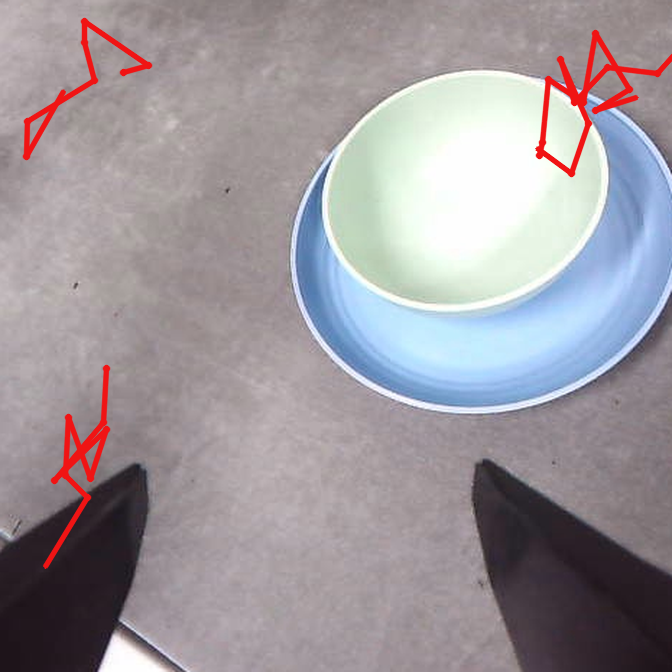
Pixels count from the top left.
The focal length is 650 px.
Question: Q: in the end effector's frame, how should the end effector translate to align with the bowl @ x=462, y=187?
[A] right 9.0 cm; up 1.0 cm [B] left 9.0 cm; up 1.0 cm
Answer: [A] right 9.0 cm; up 1.0 cm

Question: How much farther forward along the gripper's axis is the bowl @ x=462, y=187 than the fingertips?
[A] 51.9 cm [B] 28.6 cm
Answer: [B] 28.6 cm

